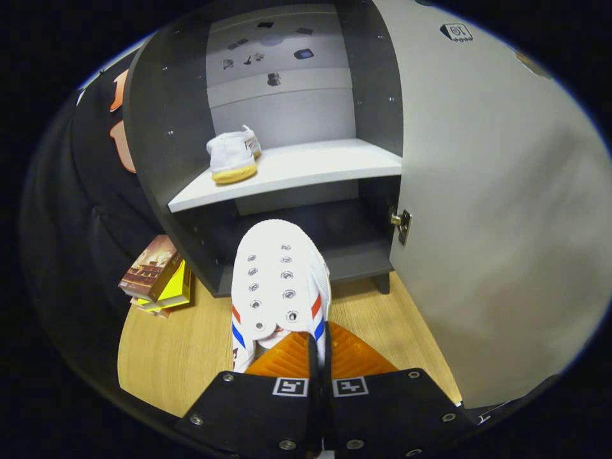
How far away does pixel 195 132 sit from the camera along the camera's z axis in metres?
0.320

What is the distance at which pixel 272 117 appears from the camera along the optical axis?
0.411 m

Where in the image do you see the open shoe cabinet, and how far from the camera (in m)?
[175, 127], 0.252 m

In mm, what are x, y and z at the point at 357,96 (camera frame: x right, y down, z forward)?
(105, -334, 356)

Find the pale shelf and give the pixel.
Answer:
[316, 166]

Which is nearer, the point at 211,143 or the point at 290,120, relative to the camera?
the point at 211,143

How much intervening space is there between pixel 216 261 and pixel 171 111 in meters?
0.327

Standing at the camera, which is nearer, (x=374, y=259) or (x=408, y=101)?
(x=408, y=101)

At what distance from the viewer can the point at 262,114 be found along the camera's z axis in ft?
1.323

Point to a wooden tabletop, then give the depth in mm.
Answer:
(175, 356), 325 mm

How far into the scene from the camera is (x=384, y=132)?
0.302m

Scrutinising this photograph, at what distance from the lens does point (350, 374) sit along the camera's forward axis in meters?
0.071

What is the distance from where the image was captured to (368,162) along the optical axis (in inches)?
10.45

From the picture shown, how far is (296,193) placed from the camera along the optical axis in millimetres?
535

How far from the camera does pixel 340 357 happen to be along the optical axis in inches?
3.46

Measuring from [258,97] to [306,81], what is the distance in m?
0.115

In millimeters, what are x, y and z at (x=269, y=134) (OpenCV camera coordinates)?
(-89, -255, 437)

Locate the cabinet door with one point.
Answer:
(501, 223)

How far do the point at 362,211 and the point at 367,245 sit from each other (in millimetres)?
121

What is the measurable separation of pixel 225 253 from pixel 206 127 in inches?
12.57
